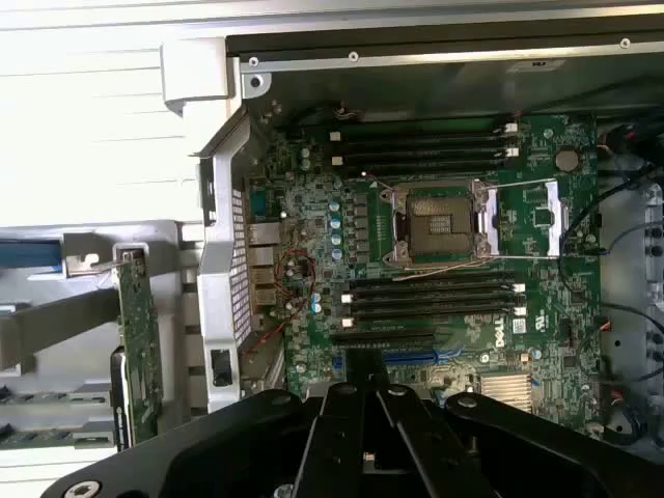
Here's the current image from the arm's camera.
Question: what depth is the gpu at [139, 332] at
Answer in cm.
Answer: 32.2 cm

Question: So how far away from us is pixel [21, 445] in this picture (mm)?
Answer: 369 mm

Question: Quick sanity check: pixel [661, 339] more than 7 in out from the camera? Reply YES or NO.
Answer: YES

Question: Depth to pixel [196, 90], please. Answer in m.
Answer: 0.202 m

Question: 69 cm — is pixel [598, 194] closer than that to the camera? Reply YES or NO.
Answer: YES

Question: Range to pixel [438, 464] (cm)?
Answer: 7.5 cm

